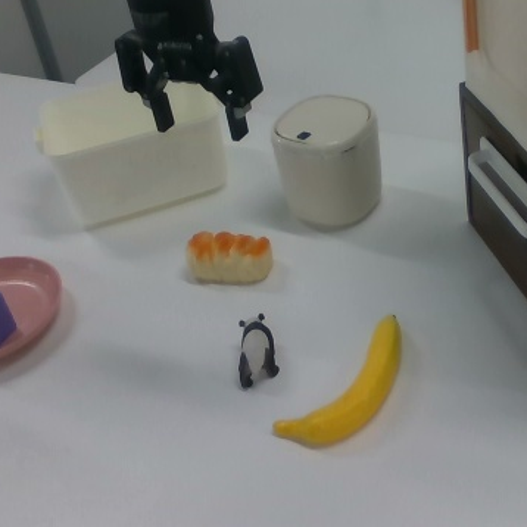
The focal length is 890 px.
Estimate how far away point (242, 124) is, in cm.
86.7
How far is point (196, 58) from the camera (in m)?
0.842
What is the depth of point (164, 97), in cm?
91.3
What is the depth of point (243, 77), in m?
0.832
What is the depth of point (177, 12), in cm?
80.4
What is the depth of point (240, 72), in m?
0.828
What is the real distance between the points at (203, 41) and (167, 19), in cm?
4.2
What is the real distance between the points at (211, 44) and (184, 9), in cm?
4.7
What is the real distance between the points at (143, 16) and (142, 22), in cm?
0.7
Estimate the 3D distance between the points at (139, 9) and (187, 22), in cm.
4.5
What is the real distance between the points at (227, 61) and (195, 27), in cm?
4.2
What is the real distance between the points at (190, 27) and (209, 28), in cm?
2.3
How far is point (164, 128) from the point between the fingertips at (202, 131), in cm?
4.4
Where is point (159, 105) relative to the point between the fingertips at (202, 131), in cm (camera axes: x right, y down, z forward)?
-4.4, -2.7, 0.2
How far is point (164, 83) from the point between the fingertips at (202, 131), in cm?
6.2
